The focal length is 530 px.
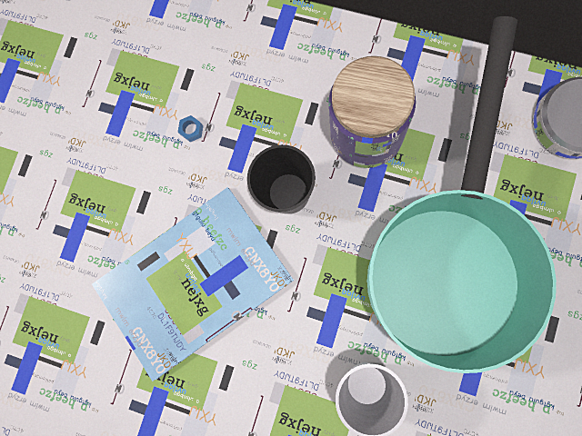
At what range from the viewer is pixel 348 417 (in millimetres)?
504

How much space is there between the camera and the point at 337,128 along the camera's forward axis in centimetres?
51.9

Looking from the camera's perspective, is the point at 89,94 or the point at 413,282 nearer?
the point at 413,282

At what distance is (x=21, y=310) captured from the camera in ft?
2.062

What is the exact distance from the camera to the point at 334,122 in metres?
0.519

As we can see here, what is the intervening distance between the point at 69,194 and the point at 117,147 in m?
0.082

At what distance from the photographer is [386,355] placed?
58.3 centimetres

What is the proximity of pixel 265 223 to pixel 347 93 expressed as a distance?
0.189m

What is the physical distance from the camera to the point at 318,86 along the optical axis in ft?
2.085

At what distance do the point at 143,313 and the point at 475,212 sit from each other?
0.384 meters

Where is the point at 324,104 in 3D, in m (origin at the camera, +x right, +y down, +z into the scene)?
(0.039, -0.136, 0.632)

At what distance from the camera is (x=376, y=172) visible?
2.013ft

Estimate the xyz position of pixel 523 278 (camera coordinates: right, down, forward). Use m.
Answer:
(0.245, 0.064, 0.559)

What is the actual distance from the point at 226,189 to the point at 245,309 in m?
0.139

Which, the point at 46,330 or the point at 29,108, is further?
the point at 29,108

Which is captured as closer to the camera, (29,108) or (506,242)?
(506,242)

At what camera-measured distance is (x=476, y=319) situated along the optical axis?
57.6 cm

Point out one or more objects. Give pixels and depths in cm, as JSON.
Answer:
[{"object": "pot", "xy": [466, 257], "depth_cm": 58.6}, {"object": "nut", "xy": [185, 123], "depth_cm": 63.6}, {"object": "cup", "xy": [371, 401], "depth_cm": 57.3}, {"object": "book", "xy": [191, 283], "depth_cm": 60.3}]
